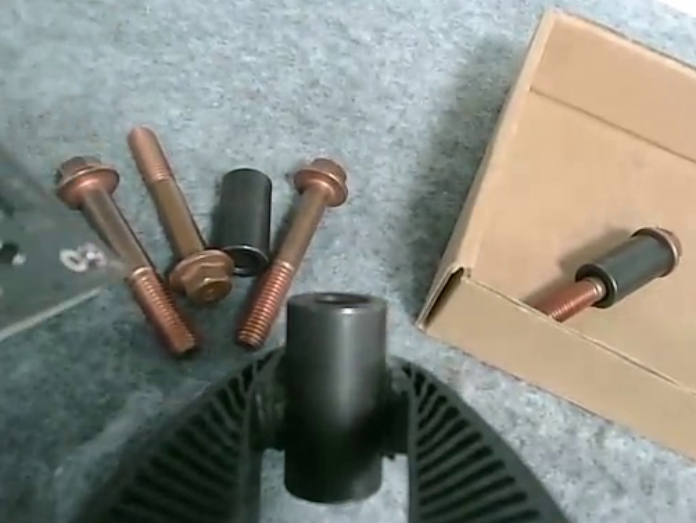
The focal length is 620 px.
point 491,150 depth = 0.212 m
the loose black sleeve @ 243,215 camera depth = 0.203 m
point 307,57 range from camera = 0.270 m
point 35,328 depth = 0.183 m
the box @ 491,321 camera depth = 0.187 m
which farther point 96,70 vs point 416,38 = point 416,38
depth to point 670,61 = 0.257 m
